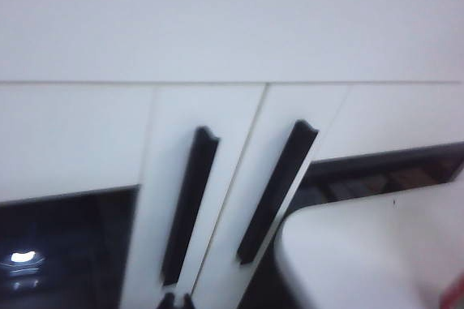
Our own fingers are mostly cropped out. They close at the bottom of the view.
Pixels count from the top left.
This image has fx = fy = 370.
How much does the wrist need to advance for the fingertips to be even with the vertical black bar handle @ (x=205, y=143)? Roughly 12.9 centimetres ahead of the tips.
